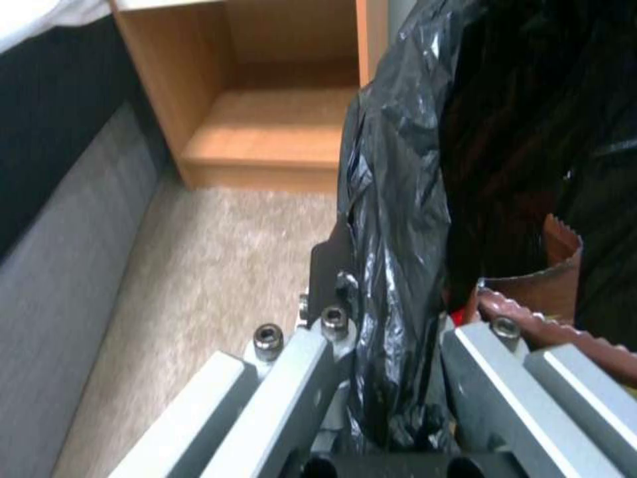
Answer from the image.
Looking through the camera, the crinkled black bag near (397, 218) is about one hundred four millimetres away.
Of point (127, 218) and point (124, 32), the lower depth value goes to point (124, 32).
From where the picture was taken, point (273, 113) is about six hundred sixty-eight millimetres away.
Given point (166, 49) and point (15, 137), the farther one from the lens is point (166, 49).
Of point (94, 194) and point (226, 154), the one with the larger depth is point (226, 154).
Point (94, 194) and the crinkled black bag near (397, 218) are five hundred forty-three millimetres apart.
